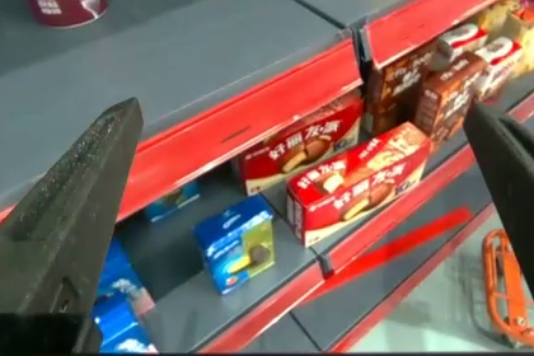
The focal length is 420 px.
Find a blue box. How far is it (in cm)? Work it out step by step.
Location: (234, 246)
Opposite edges: (205, 263), (272, 224)
Apparent size = sqrt((272 - 205)**2 + (263 - 224)**2) = 78 px
Real size ~ 9.8 cm
Depth = focal length * real size / apparent size = 420 * 9.8 / 78 = 52.8 cm
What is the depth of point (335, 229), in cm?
64.7
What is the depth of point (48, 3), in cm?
33.3
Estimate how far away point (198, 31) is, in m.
0.339
